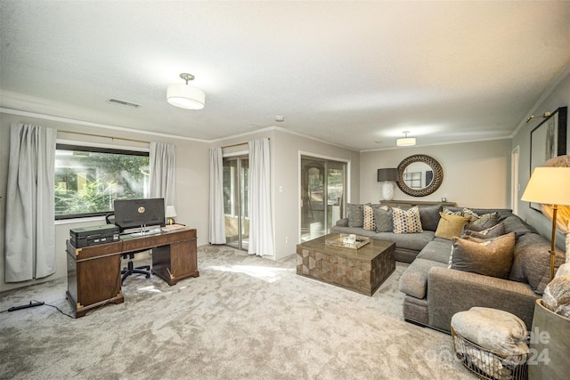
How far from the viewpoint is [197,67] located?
6.51 feet

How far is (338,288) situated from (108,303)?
269cm

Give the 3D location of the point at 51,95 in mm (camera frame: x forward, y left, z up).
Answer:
(2602, 2587, 1045)

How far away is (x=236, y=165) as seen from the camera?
4.96 m

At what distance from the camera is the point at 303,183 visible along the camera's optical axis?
511 centimetres

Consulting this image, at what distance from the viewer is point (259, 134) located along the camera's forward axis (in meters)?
4.35

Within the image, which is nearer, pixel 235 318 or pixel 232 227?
pixel 235 318

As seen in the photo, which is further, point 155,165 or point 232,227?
point 232,227

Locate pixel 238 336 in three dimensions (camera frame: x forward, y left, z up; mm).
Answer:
(2074, 413, -1296)

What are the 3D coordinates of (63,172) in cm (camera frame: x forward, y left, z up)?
(356, 336, 27)

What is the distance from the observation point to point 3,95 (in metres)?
2.59

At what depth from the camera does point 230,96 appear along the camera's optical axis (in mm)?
2643

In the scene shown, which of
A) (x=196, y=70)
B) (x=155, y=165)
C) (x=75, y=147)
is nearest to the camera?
(x=196, y=70)

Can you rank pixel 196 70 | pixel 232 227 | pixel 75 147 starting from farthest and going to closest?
1. pixel 232 227
2. pixel 75 147
3. pixel 196 70

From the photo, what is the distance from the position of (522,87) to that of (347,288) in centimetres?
289

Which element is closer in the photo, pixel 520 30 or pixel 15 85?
pixel 520 30

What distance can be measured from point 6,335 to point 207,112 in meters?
3.01

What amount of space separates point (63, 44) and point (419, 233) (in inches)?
196

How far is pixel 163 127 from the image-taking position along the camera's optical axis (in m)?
4.07

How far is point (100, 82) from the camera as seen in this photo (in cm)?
226

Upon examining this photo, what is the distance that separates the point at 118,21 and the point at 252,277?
10.0 feet

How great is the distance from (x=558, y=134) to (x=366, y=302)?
2343mm

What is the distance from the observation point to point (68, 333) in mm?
2150
